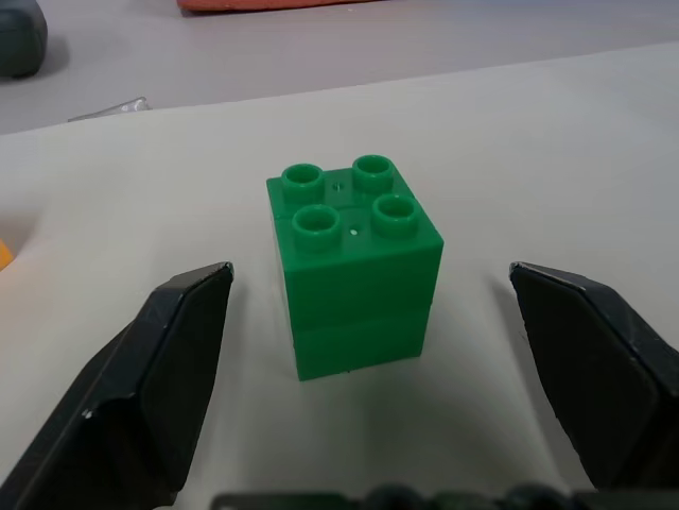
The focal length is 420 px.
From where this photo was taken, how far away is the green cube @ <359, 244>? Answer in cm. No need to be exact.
8 cm

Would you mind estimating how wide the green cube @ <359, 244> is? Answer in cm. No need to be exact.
3 cm

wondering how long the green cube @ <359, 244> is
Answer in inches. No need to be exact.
2 in

